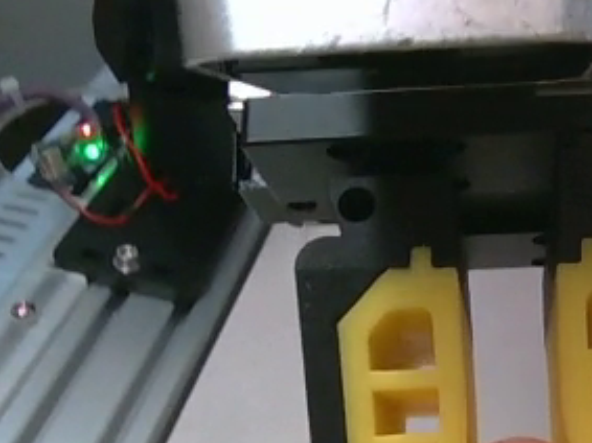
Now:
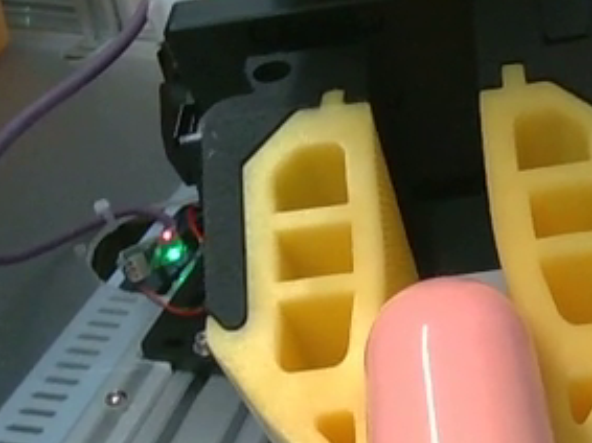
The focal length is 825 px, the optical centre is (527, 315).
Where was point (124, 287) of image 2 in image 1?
[33, 182]
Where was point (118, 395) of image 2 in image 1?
[25, 307]
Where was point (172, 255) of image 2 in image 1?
[91, 153]
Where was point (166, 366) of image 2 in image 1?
[81, 279]
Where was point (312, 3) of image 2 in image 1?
moved
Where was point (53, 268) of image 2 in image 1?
out of view
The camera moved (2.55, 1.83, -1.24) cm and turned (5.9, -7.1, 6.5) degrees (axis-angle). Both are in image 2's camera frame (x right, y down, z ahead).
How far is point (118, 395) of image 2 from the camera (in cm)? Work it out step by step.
Match in image 1: (25, 307)
Lens distortion: too large to triangulate
Estimated depth: about 40.4 cm
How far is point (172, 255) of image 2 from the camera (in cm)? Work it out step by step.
Match in image 1: (91, 153)
Lens distortion: small
Without the rotation = (91, 153) rotated by (-5.9, 7.1, -6.5) degrees = (209, 287)
Disparity in x = 209 - 172 = 37 px
Pixels from centre = 209 - 527 = -318 px
Depth = (focal length * move right - pixels from centre * move ahead) / disparity = (825 * 2.55 - (-318) * (-1.24)) / 37 = (2103.75 - 394.32) / 37 = 1709.43 / 37 = 46.2 cm
